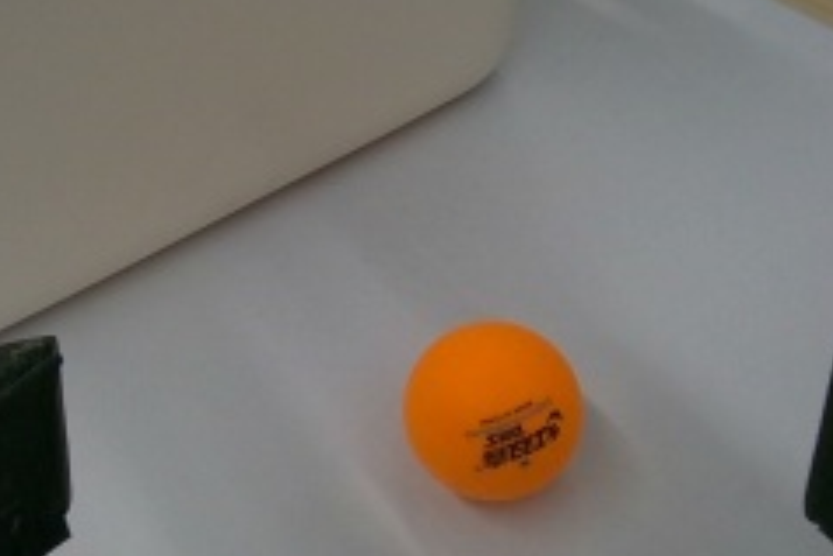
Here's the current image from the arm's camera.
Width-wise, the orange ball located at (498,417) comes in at 0.037 m.
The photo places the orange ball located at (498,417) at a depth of 0.155 m.
